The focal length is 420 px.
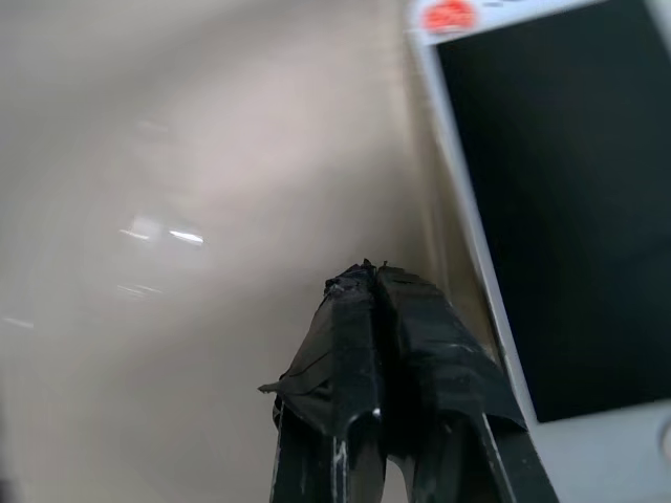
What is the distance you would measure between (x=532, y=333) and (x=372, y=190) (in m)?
0.051

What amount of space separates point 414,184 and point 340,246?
25 millimetres

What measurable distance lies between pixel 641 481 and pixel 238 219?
0.108 metres

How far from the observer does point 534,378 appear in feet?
0.292

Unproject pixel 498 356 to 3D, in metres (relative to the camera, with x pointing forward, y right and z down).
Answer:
(0.092, 0.037, 0.024)

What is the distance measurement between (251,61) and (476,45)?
6.4cm

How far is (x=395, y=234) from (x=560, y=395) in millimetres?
51

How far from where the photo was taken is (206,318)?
107 millimetres

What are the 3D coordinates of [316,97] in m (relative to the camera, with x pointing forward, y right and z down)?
(0.118, -0.004, -0.044)

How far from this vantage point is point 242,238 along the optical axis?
0.112 meters

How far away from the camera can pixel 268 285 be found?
0.353 ft

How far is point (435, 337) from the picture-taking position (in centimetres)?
6.3

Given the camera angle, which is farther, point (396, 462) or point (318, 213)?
point (318, 213)

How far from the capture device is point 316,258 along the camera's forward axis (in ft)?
0.353

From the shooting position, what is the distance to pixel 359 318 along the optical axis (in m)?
0.070

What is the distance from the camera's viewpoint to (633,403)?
8.6cm

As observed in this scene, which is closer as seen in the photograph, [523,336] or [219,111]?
[523,336]

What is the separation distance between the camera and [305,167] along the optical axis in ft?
0.374

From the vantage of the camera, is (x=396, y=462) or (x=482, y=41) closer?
(x=396, y=462)

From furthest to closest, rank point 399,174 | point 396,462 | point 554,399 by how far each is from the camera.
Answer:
point 399,174 → point 554,399 → point 396,462

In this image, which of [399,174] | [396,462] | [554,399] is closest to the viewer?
[396,462]

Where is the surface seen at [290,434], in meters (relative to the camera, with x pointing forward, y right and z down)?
(0.056, -0.005, 0.025)

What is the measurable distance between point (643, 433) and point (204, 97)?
0.136 metres
